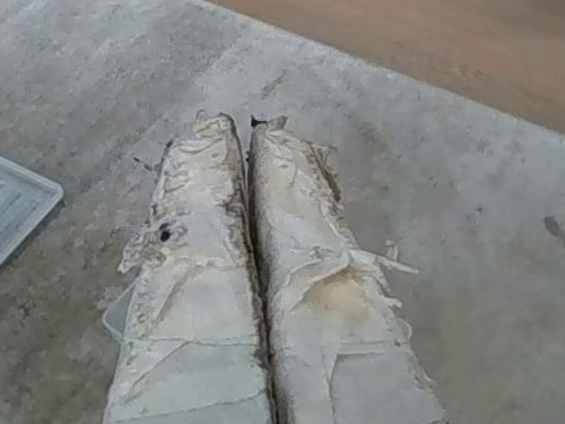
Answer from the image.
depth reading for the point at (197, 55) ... 1.12 m
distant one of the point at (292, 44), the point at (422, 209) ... The point at (292, 44)
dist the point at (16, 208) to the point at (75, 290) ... 0.16 m
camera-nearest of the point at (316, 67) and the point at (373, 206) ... The point at (373, 206)
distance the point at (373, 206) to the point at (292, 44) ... 0.34 m
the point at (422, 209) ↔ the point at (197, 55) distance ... 0.43 m
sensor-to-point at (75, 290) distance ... 0.85 m
